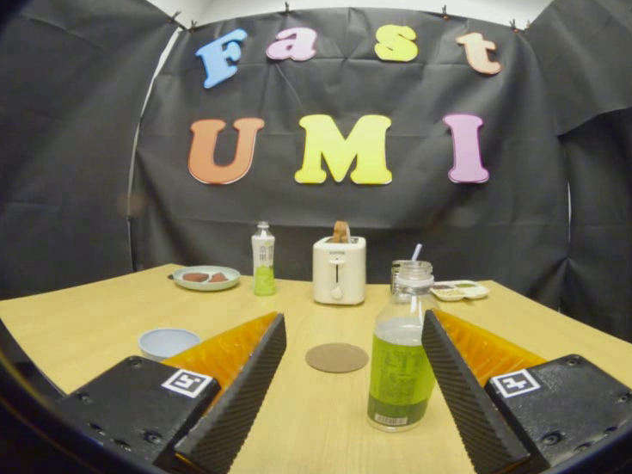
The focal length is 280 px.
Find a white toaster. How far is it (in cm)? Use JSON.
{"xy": [339, 269], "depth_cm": 62.0}
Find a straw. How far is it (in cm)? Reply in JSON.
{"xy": [417, 252], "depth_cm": 74.5}
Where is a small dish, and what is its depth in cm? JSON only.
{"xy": [459, 291], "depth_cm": 67.9}
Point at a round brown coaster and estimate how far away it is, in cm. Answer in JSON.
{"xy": [336, 357], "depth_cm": 35.7}
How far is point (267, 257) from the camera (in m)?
0.669
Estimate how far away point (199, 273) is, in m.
0.717
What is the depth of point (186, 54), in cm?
101.8
